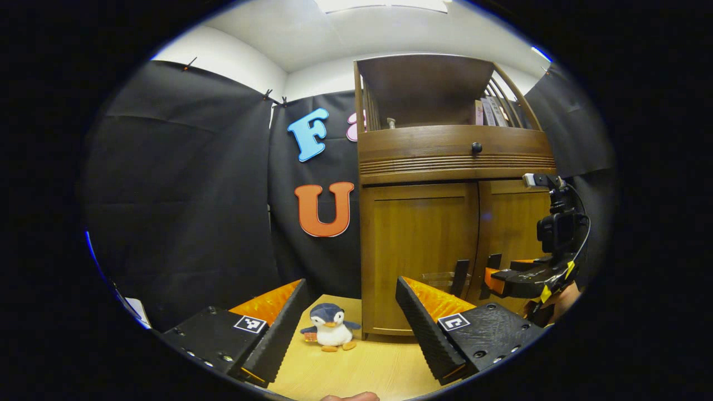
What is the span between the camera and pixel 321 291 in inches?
33.76

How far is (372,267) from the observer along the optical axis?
0.391 meters

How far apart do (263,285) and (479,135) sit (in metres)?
1.048

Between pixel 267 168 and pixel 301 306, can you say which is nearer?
pixel 301 306

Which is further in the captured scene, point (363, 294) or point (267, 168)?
point (267, 168)

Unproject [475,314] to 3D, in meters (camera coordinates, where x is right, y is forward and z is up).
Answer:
(0.064, 0.060, -0.069)

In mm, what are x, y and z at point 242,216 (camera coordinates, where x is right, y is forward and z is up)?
(-508, 683, -75)

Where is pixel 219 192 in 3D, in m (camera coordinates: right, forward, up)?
(-0.578, 0.596, 0.042)

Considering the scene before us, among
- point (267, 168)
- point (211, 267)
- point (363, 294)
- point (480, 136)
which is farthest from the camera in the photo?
point (267, 168)

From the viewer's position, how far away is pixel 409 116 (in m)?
0.746

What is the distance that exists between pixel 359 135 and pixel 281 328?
0.423 m

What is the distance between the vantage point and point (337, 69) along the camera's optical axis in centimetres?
122.9

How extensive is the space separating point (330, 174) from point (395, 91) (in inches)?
22.16

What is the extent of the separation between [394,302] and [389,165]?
38.6 cm

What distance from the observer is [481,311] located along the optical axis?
61 millimetres

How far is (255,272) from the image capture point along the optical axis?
26.96 inches

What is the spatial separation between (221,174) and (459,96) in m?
1.162

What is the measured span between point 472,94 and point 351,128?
65.9cm

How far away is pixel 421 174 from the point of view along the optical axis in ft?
1.127

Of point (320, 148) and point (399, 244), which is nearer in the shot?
point (399, 244)

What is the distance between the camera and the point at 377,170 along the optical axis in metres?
0.372

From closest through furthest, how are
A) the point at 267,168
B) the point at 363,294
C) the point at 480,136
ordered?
the point at 480,136
the point at 363,294
the point at 267,168

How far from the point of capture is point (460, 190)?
12.91 inches
